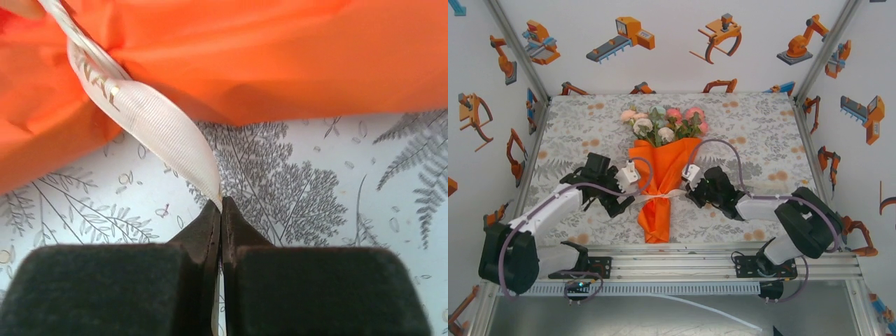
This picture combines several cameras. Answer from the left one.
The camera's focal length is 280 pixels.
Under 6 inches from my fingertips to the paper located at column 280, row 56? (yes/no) yes
